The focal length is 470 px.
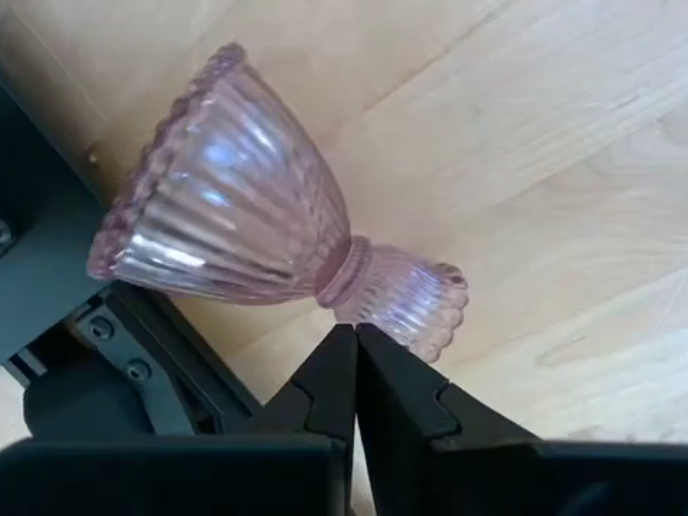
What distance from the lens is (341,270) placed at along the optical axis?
0.424 ft

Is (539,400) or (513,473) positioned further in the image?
(539,400)

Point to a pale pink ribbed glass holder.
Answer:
(225, 202)

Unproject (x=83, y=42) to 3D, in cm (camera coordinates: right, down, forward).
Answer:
(-8.3, -6.9, 14.1)

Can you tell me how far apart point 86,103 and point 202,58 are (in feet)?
0.150

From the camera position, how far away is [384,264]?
0.428 feet

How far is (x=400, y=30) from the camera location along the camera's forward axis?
0.130 metres

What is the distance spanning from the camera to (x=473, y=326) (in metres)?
0.165

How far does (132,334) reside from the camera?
0.157 m

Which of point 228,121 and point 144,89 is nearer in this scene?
point 228,121

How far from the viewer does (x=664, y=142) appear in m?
0.133

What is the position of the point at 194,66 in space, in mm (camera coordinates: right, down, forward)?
(-46, -59, 140)

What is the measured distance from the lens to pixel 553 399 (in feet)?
0.567

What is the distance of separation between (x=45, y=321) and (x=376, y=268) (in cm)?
12.4

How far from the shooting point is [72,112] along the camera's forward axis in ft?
0.497

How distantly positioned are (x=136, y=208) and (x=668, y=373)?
0.570 feet

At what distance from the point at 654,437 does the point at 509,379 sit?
5.6cm

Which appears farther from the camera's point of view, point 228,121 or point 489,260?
point 489,260
